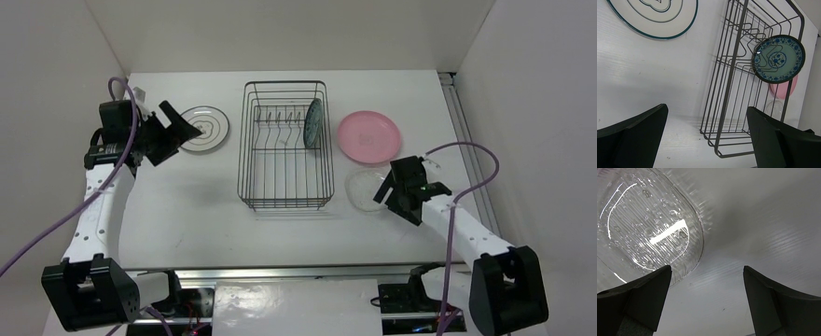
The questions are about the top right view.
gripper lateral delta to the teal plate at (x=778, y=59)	8.1 in right
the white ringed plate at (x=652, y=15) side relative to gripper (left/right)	left
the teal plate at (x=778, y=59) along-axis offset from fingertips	10.9 in
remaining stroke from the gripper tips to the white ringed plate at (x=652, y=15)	8.5 in
